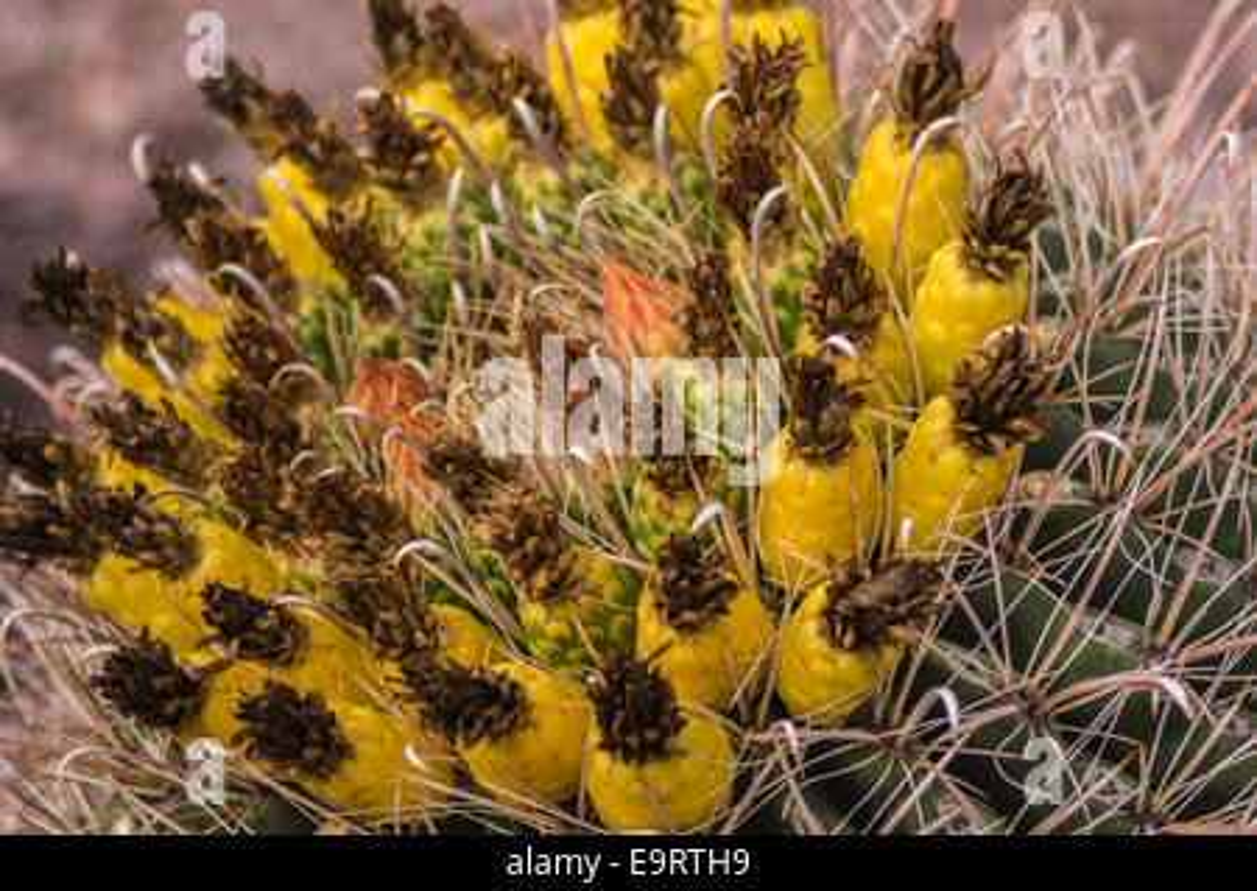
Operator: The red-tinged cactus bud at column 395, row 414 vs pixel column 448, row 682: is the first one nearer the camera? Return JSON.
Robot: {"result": false}
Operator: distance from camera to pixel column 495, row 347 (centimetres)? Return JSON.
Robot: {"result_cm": 46.4}
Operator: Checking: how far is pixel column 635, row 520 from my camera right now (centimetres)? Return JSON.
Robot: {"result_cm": 41.6}
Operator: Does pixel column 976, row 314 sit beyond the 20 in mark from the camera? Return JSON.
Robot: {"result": false}
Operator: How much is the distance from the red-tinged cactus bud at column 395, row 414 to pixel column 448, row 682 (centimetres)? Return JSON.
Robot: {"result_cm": 9.0}
